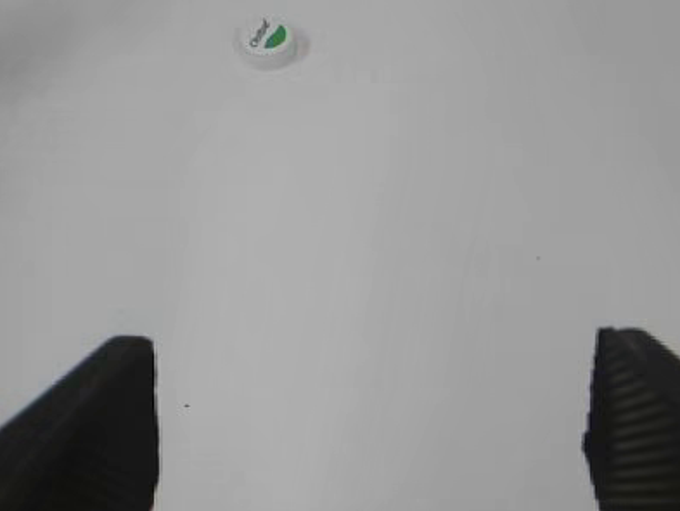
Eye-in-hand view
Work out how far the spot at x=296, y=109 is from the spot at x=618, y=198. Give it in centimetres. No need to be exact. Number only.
18
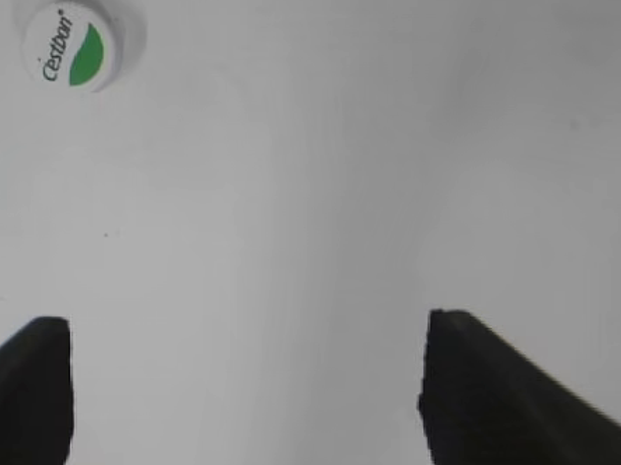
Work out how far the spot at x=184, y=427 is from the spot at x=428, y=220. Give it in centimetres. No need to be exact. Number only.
13
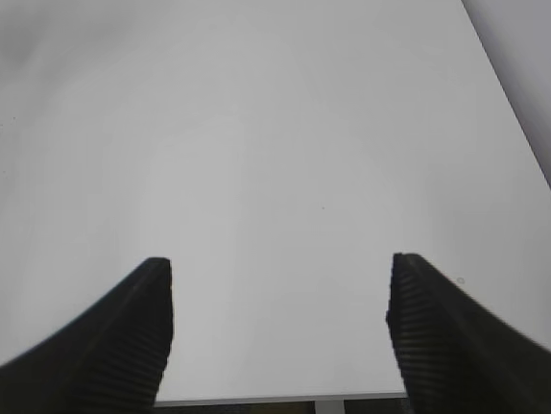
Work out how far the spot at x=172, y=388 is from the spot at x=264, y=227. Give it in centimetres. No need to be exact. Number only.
14
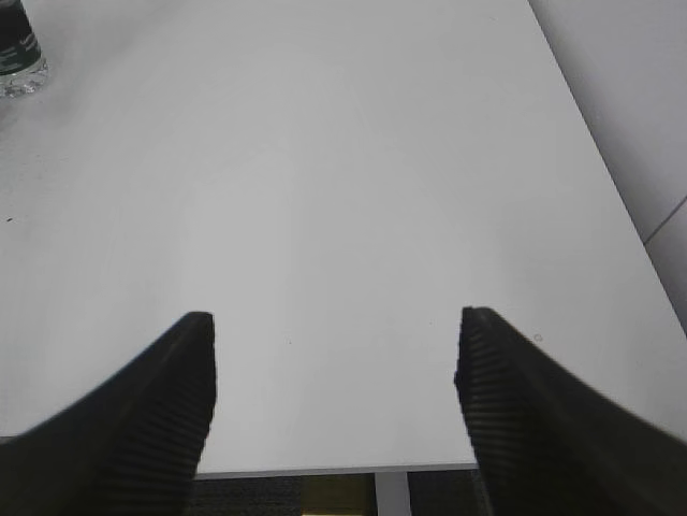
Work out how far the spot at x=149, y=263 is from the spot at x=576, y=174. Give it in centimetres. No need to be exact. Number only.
38
